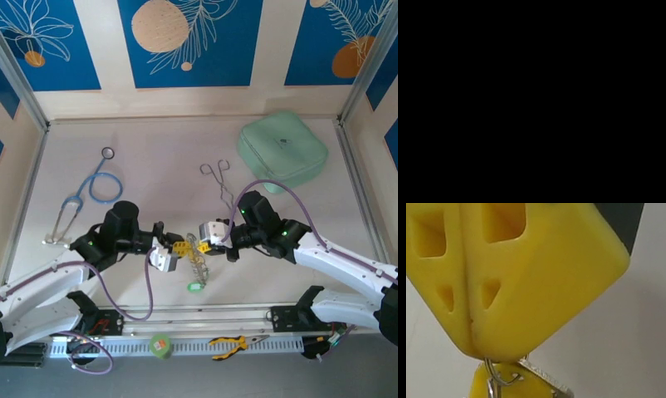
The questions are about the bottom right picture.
pixel 646,358 depth value - 12.7 inches
pixel 607,282 depth - 3.5 inches
pixel 556,340 or pixel 450,229 nearer camera - pixel 450,229
